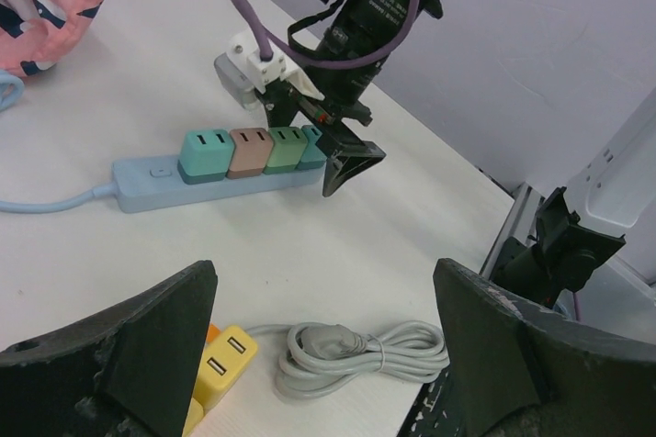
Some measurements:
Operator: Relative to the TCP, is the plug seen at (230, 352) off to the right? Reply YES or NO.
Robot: NO
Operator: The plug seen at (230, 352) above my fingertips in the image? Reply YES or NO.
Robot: NO
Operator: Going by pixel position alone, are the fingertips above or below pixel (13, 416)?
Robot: above
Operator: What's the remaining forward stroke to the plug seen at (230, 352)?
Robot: ~0.4 in
